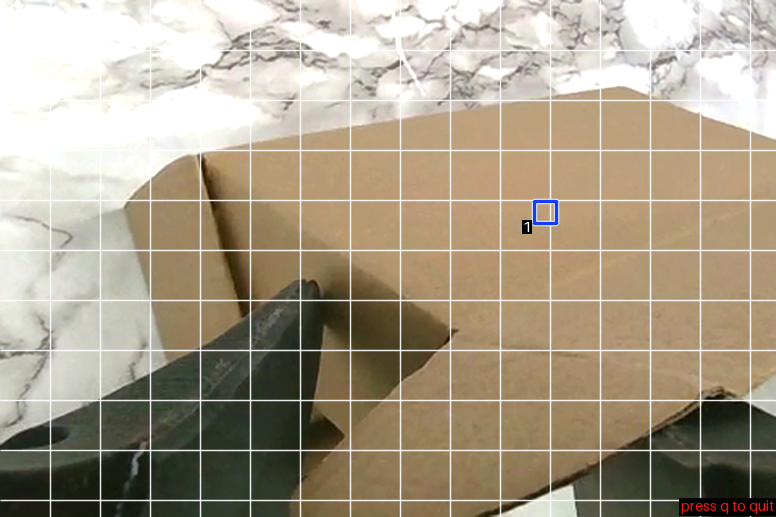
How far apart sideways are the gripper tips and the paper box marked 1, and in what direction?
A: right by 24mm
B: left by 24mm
A
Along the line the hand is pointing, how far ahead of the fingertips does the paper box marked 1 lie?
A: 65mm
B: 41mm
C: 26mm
C
